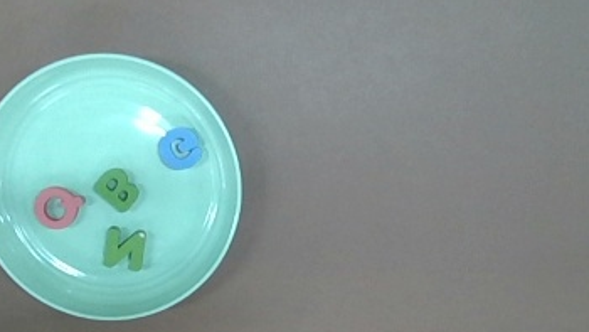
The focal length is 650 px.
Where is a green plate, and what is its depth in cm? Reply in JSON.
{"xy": [106, 166], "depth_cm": 50.1}
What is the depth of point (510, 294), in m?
0.537
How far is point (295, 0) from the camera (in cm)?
48.4
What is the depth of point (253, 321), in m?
0.534
